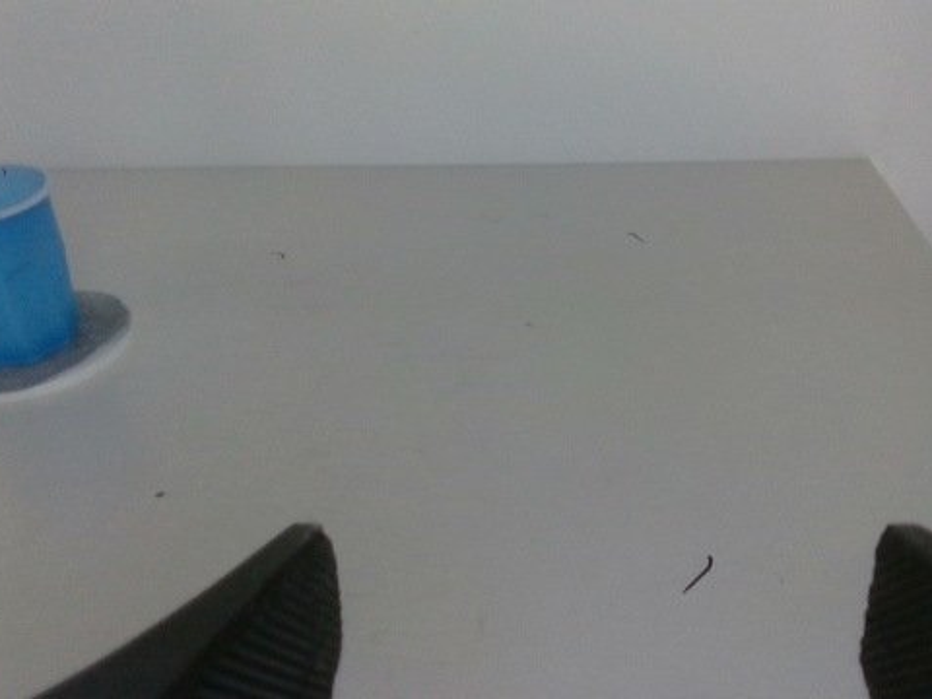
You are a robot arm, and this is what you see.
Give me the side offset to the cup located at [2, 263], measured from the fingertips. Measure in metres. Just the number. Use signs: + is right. -0.252
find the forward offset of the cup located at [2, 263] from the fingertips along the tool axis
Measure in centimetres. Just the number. 27.3
